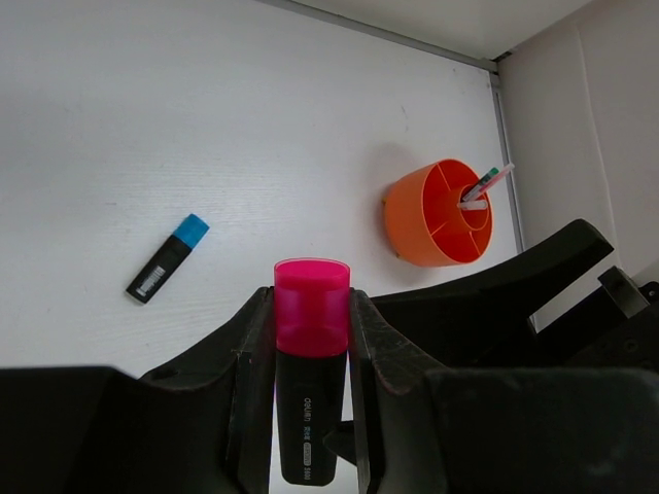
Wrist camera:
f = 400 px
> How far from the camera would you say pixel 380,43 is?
~64.7 centimetres
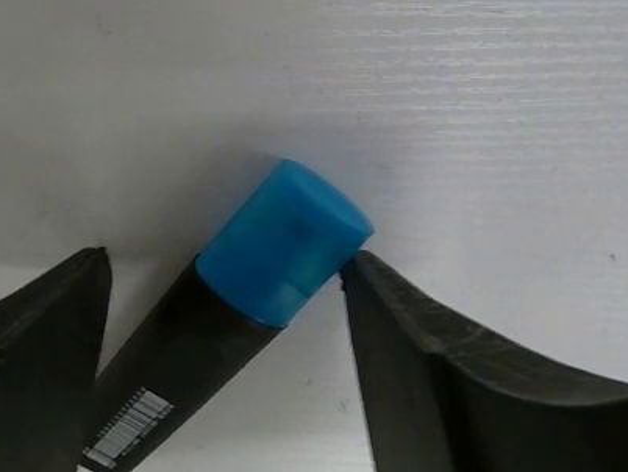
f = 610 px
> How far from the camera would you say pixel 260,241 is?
~13.3 centimetres
